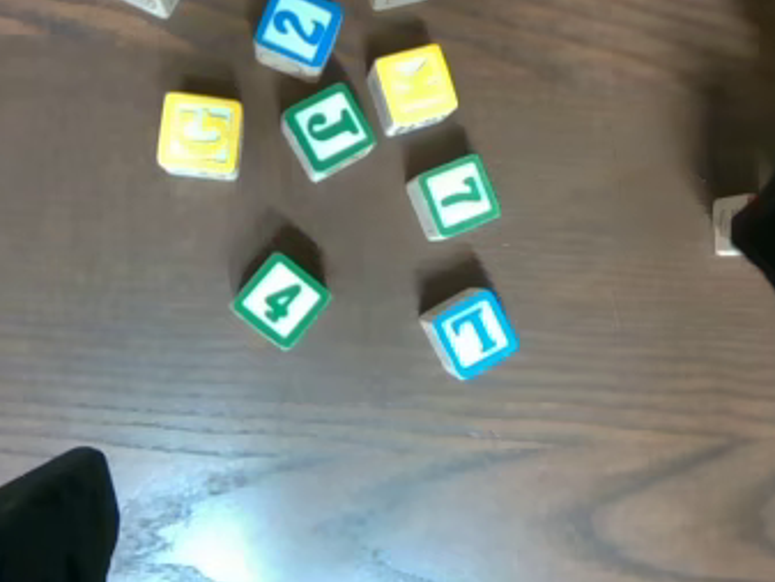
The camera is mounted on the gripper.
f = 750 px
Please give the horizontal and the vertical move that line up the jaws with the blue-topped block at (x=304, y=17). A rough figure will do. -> Go 7 cm to the left and 1 cm up.
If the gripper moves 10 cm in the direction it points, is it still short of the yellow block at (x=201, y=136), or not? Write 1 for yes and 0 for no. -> 1
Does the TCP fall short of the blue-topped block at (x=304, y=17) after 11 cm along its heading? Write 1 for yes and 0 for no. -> 1
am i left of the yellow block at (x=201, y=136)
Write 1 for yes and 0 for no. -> 0
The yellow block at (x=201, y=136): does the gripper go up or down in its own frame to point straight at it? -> In the gripper's own frame, the vertical direction toward the yellow block at (x=201, y=136) is down.
